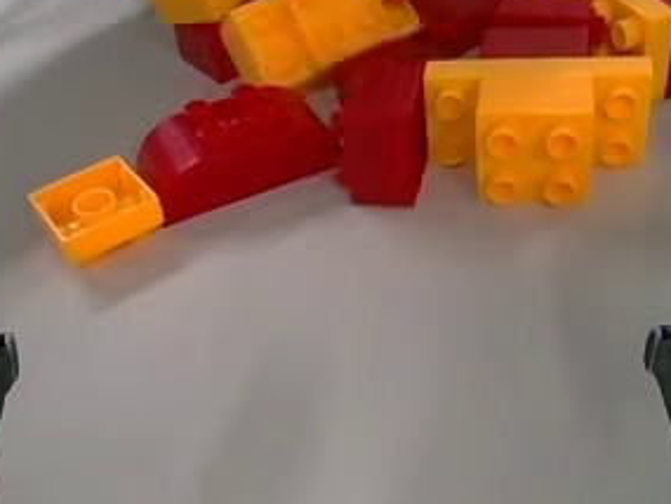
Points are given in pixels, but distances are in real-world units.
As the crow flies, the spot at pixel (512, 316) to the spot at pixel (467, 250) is 3 cm.
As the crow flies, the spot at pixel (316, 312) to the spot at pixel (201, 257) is 4 cm.
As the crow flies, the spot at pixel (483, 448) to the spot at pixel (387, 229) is 8 cm.
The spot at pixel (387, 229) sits 27 cm from the camera.
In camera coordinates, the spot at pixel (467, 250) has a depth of 26 cm.
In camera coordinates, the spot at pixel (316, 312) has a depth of 25 cm.
